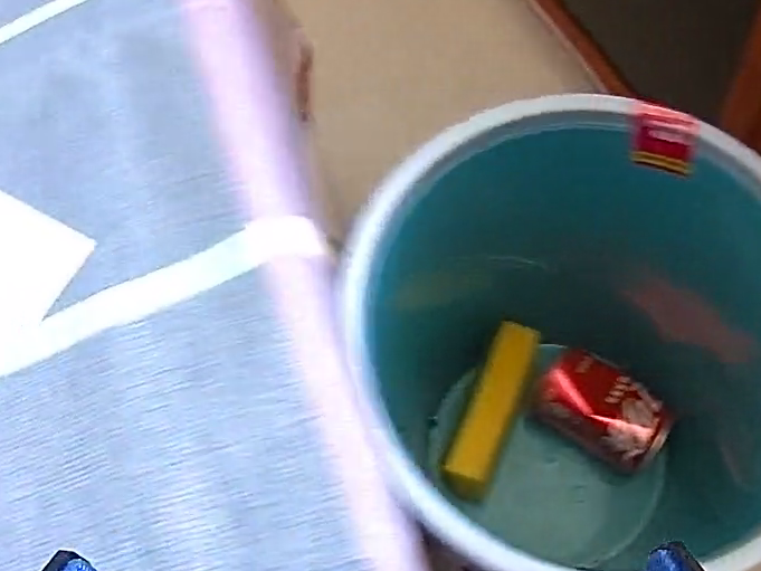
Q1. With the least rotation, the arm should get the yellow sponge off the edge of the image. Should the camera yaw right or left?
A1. left

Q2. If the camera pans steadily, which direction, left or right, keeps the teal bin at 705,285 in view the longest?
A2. right

